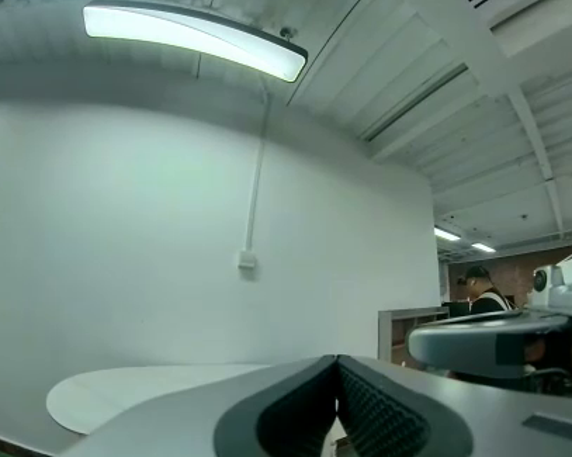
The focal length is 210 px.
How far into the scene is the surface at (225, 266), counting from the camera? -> Roughly 1.17 meters from the viewpoint.
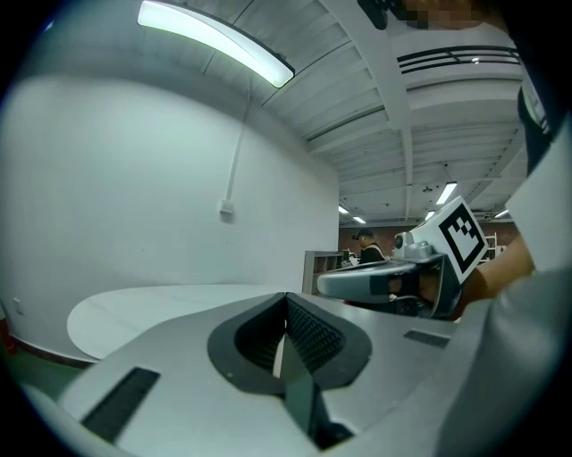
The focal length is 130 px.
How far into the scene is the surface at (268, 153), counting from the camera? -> Roughly 1.27 meters from the viewpoint.
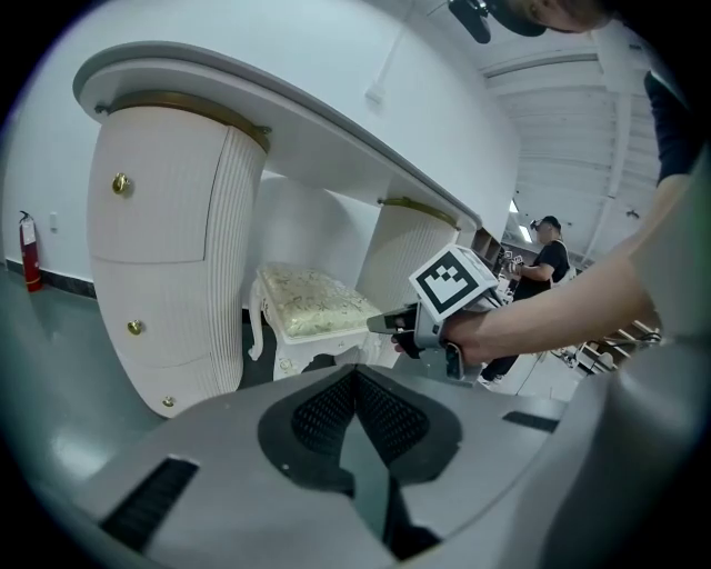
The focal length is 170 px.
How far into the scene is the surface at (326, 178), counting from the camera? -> Roughly 0.51 meters from the viewpoint.
